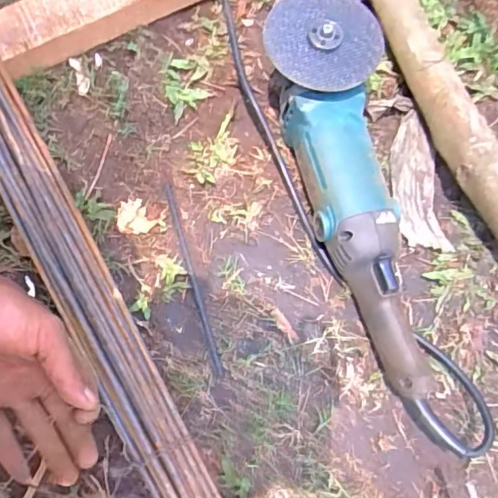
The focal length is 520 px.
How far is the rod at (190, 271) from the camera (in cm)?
47.0
